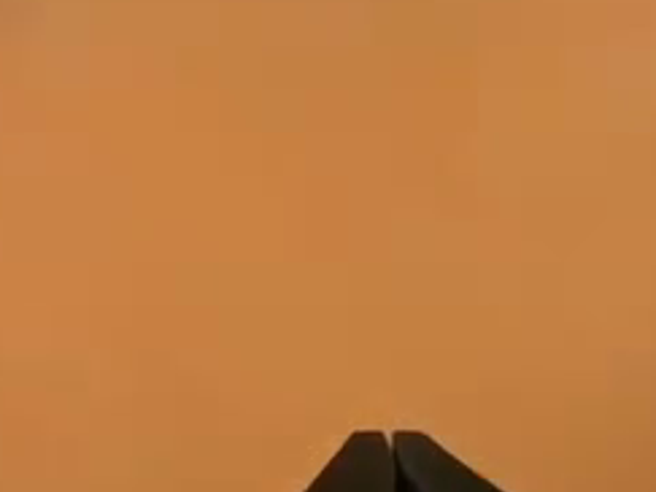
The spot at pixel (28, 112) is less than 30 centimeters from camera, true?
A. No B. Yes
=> B
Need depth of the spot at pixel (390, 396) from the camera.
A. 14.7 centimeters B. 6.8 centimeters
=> A
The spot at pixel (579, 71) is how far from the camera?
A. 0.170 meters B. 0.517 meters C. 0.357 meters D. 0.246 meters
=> A
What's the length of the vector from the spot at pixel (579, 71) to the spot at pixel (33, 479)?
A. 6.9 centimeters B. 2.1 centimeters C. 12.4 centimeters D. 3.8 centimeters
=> C
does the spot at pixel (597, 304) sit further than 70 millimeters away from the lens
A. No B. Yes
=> B
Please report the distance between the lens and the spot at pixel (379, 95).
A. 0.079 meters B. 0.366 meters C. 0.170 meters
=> C
